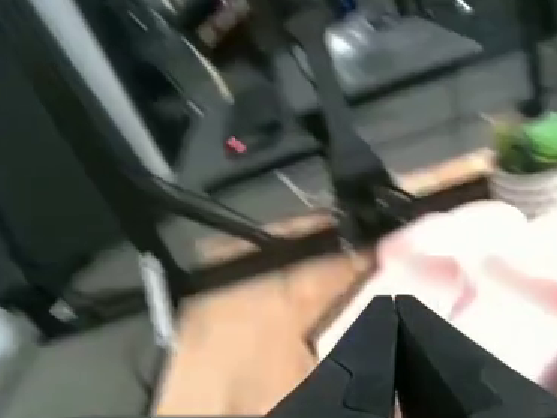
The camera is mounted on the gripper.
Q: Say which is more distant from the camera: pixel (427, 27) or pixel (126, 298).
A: pixel (427, 27)
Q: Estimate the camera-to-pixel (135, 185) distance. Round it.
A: around 32in
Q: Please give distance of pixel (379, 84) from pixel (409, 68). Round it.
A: around 4in
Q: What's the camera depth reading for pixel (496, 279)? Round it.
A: around 16in
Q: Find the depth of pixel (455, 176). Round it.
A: around 35in
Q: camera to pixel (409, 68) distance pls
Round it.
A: around 44in
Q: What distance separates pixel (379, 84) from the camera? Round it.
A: around 44in
